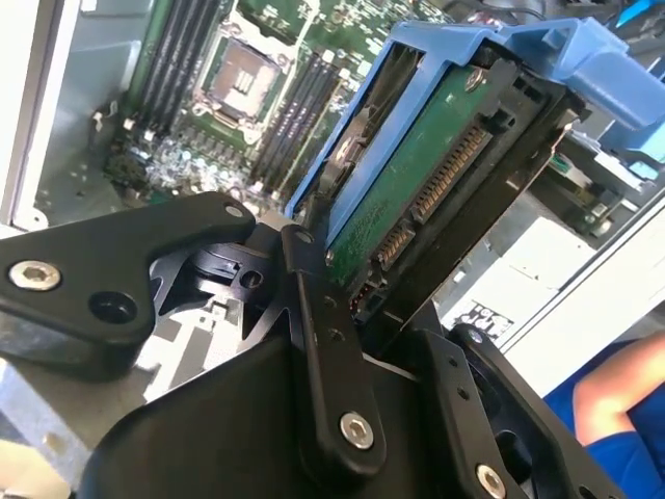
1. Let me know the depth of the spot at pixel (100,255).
roughly 72 mm
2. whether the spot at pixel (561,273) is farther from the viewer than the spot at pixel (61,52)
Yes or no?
yes
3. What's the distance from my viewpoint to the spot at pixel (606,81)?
roughly 72 mm
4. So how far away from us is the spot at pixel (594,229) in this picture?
roughly 332 mm
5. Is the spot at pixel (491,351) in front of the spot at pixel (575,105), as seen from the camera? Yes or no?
no
